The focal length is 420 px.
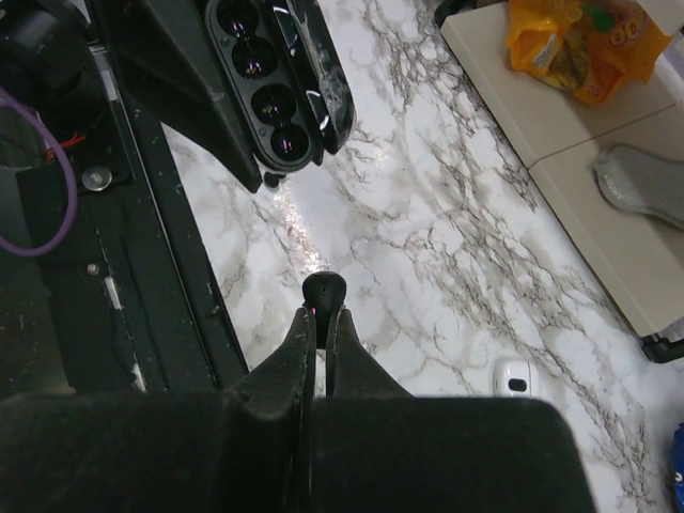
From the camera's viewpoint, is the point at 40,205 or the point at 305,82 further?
the point at 40,205

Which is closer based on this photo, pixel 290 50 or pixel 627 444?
pixel 290 50

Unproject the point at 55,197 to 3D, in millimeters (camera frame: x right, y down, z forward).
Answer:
(-310, -66, 444)

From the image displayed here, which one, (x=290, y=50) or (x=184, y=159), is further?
(x=184, y=159)

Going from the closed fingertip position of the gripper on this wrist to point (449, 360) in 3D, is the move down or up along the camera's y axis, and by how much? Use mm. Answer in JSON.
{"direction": "down", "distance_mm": 88}

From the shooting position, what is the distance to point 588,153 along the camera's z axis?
514 mm

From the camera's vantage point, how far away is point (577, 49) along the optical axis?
1.634ft

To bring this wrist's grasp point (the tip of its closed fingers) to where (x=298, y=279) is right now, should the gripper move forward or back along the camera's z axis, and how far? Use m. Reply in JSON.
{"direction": "forward", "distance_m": 0.302}

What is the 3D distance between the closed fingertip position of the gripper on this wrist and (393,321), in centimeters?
30.9

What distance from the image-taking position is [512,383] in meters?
0.420

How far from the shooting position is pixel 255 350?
42.4 cm

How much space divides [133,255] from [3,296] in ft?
0.408

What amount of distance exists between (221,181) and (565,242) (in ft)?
1.353

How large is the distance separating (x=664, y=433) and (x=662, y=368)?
7.0 cm

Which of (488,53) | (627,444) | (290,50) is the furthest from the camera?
(488,53)

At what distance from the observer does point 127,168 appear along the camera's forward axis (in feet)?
1.513

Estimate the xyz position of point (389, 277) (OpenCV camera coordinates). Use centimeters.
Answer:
(4.9, 2.0, 46.3)

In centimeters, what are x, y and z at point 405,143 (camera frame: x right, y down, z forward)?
(7.5, -14.2, 51.8)

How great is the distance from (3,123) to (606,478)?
0.751 metres

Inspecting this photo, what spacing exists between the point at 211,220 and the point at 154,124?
0.141 metres

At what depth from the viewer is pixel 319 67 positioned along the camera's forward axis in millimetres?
143

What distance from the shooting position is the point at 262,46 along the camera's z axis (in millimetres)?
156

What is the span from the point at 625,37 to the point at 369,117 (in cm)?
32.2

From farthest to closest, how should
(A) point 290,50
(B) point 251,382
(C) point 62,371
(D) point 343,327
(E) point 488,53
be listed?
(E) point 488,53, (C) point 62,371, (A) point 290,50, (D) point 343,327, (B) point 251,382

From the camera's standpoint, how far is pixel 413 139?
52.1 centimetres

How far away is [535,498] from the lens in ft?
0.094

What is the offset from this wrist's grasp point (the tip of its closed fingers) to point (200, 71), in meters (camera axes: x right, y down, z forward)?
(-0.046, -0.087, 0.001)
